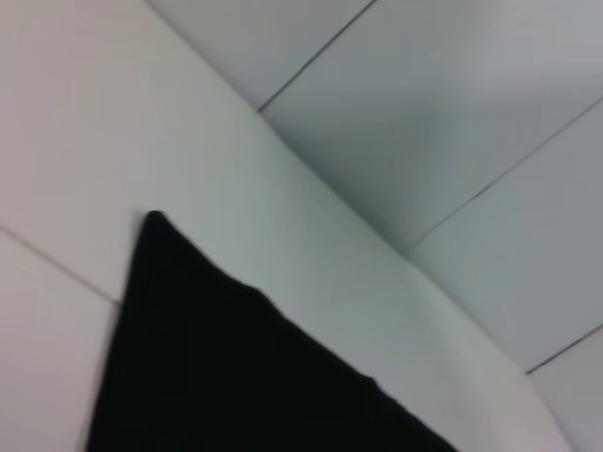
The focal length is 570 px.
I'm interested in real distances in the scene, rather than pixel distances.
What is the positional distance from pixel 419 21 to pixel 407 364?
0.509m

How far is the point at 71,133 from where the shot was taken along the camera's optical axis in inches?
15.70

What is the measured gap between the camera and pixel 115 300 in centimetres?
31.7

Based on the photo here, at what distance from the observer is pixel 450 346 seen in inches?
32.58

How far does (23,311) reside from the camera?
263 millimetres

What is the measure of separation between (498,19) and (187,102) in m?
0.495

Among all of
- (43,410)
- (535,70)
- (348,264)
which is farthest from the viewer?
(535,70)

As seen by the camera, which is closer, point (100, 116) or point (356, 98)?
point (100, 116)

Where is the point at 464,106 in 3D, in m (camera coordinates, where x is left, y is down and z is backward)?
(-0.266, -0.193, -0.909)

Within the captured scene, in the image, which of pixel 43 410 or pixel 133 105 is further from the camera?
pixel 133 105

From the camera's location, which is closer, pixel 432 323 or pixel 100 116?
pixel 100 116

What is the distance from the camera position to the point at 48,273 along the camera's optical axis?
0.291 m

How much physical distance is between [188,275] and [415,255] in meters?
0.698

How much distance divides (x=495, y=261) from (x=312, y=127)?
0.405 metres

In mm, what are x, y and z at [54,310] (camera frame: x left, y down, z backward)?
(115, 39, -277)

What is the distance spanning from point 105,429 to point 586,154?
90.8 centimetres

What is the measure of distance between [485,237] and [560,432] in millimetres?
356

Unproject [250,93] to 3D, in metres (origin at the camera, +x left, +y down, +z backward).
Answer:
(0.069, -0.209, -0.884)

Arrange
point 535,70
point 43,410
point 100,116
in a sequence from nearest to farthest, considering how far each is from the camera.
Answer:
1. point 43,410
2. point 100,116
3. point 535,70

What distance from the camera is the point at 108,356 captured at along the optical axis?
28.4 cm

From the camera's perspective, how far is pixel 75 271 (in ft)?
1.009

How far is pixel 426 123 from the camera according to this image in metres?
0.922

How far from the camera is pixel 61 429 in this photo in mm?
236
